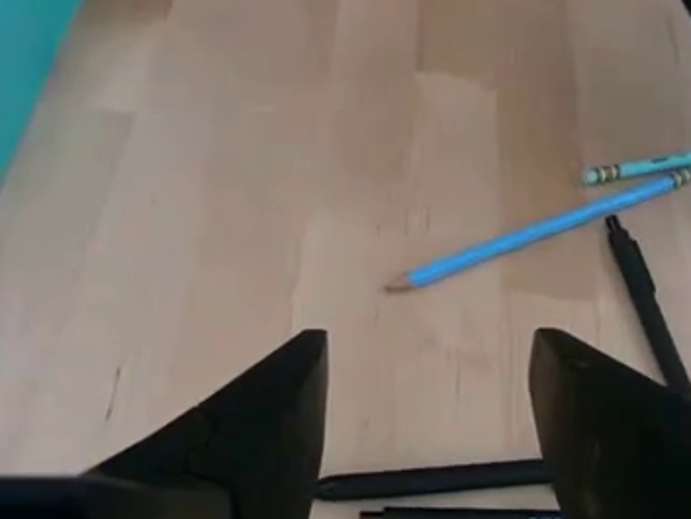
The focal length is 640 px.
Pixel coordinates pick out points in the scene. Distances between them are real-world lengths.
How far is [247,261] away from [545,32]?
235 mm

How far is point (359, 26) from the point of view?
0.368 m

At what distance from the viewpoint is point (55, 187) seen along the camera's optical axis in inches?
11.90

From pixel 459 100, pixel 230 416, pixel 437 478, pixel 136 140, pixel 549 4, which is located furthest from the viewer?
pixel 549 4

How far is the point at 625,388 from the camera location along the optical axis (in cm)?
7.9

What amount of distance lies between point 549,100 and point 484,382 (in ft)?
0.570

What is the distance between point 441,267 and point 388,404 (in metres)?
0.069

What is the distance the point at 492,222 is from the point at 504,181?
0.027 m

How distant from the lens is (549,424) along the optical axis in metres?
0.094

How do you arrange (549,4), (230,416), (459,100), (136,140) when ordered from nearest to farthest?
1. (230,416)
2. (136,140)
3. (459,100)
4. (549,4)

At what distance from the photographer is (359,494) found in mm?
247

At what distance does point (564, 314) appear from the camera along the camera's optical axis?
0.966 feet

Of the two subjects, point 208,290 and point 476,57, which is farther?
point 476,57

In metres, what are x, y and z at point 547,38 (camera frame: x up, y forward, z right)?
(0.135, 0.379, 0.123)

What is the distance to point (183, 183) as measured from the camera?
31.0cm

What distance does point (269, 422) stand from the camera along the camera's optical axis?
7.2cm

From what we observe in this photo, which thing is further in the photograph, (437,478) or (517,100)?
(517,100)

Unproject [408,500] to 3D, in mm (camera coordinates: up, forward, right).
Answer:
(-96, 252, 25)

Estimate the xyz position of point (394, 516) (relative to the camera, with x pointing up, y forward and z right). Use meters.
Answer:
(-0.099, 0.244, 0.019)

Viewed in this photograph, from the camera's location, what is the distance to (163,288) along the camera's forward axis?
28.4cm

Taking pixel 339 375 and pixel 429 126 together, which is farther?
pixel 429 126

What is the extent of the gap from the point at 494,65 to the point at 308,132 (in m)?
0.120

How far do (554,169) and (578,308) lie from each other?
8.0cm
